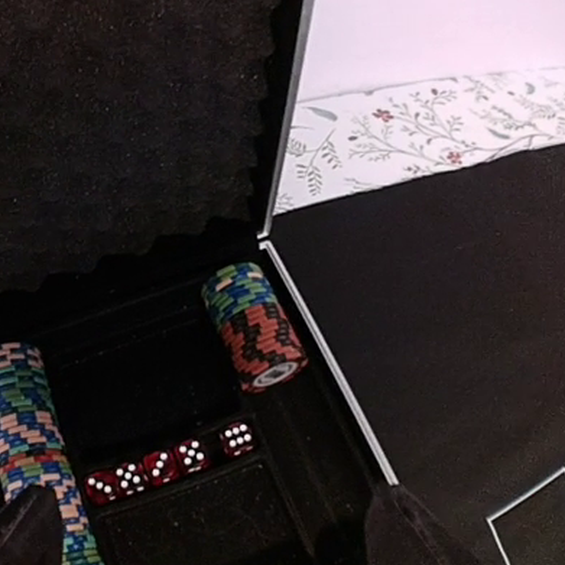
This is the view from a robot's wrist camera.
How far apart are the fingertips and the case seen at 41,145? [cm] Answer in a sentence.
Right now, the case seen at 41,145 is 15.0 cm from the gripper tips.
